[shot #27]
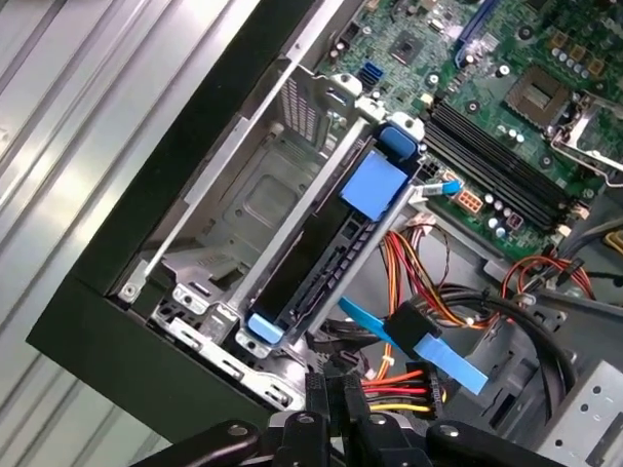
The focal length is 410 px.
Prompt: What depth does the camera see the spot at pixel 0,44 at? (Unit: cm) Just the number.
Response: 33.5

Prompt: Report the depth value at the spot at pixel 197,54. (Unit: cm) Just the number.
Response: 34.1

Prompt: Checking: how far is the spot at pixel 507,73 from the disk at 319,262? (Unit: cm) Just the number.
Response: 24.8

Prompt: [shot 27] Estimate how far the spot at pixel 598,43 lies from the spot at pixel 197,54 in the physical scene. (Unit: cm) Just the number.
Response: 33.0

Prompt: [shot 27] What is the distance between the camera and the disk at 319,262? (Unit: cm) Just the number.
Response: 19.1

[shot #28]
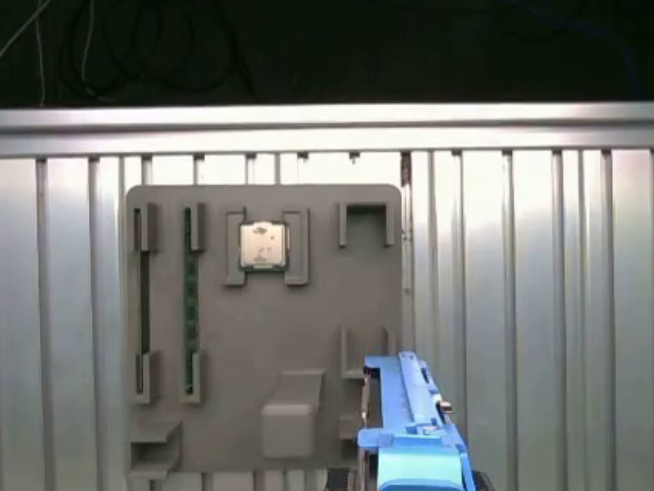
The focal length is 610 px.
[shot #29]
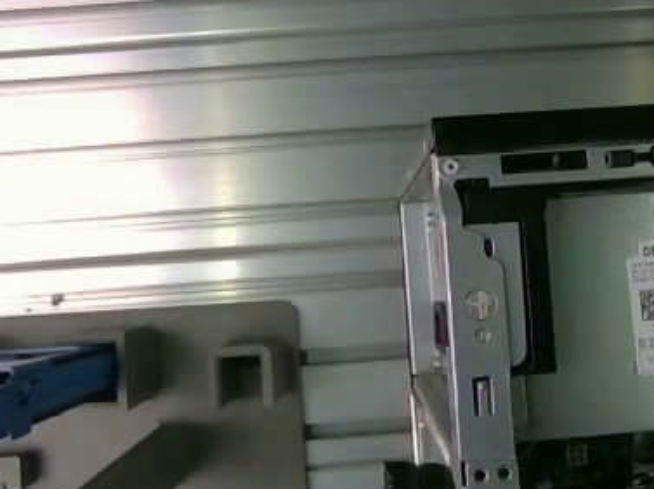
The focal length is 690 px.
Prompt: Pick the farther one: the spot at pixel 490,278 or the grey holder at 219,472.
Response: grey holder at 219,472

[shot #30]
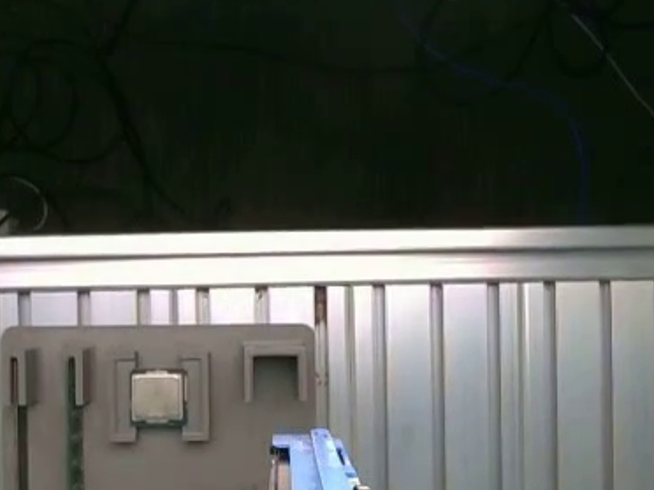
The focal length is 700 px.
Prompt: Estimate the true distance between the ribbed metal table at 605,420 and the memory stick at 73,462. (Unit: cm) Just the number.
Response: 36.3

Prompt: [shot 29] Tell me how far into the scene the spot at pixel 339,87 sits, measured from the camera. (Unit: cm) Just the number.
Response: 37.9

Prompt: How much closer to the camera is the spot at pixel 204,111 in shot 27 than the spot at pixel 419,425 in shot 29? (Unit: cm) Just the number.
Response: 16.8

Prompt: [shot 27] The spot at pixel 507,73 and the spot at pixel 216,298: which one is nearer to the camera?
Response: spot at pixel 216,298

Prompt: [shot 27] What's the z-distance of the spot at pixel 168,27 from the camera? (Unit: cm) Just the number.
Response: 34.0

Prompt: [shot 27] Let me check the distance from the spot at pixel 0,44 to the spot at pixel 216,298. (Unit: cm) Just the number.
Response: 31.5

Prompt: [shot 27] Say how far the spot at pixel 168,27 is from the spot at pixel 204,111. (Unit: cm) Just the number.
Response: 22.4

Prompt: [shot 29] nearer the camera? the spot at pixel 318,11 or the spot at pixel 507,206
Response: spot at pixel 507,206

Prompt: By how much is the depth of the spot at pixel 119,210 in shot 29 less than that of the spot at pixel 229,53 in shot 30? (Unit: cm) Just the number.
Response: 94.7

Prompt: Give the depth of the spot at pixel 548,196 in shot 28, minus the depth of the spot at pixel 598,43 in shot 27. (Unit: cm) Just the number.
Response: 13.9

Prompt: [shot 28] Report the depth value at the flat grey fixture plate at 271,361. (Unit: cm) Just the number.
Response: 46.3

